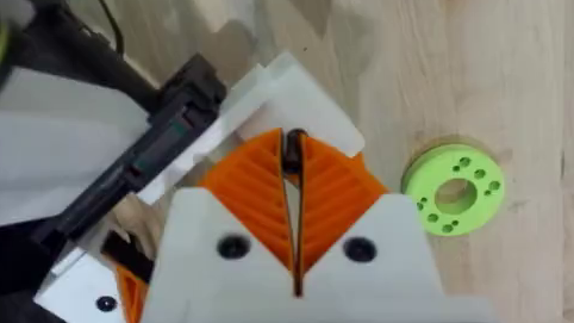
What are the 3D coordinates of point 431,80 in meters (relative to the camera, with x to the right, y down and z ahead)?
(0.123, -0.069, 0.368)

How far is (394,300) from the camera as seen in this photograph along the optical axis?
124 mm

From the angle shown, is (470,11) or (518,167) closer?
(470,11)

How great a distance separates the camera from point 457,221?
1.334ft

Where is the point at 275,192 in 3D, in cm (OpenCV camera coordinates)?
(-0.4, 1.2, 16.6)

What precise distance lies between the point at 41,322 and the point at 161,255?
1846mm

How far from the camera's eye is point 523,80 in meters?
0.369

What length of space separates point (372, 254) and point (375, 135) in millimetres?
257

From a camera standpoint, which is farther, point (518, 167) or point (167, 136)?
point (518, 167)

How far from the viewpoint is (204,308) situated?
122 mm

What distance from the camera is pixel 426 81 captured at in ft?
1.205

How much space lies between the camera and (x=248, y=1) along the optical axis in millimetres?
335

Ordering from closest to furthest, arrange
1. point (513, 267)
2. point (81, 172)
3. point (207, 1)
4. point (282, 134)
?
point (81, 172) → point (282, 134) → point (207, 1) → point (513, 267)

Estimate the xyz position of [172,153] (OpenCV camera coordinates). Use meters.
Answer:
(-0.047, -0.003, 0.177)

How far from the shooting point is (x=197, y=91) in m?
0.176

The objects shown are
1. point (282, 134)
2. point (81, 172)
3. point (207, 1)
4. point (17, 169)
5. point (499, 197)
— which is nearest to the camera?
point (17, 169)

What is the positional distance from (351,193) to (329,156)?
1.9 centimetres

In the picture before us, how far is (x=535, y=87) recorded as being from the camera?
373 millimetres

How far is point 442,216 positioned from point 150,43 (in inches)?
11.68

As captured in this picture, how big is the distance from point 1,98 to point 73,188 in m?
0.067

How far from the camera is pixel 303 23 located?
1.126 feet

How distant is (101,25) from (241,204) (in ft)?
0.827

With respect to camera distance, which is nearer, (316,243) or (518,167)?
(316,243)
